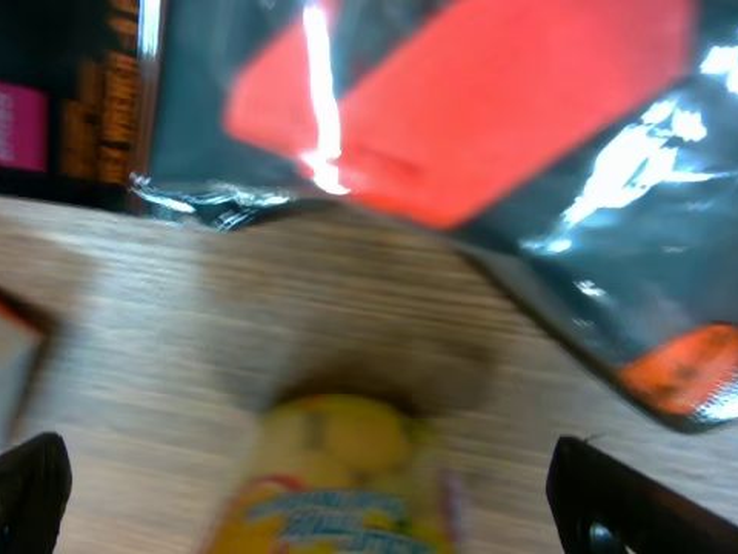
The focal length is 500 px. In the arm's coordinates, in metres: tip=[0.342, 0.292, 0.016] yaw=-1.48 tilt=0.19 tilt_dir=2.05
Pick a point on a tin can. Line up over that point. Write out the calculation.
Tin can: at (346, 491)
Spot straight below the gripper: (307, 459)
Error right in the image ≈ 0.008 m
Error up in the image ≈ 0.000 m
Image right, in the arm's axes = (cos(yaw), sin(yaw)) = (cos(-1.48), sin(-1.48)) = (0.091, -0.996)
Image up, in the arm's axes = (-sin(yaw), cos(yaw)) = (0.996, 0.091)
Move = error right × image right + error up × image up = 0.008 × (0.091, -0.996) + 0.000 × (0.996, 0.091) = (0.001, -0.008) m
Target = tip + move = (0.342, 0.292) + (0.001, -0.008) = (0.343, 0.284) m
Length of the move = √(0.001² + (-0.008)²) = 0.008 m
Lined up already (within 0.02 m)? 0.008 < 0.02, so yes
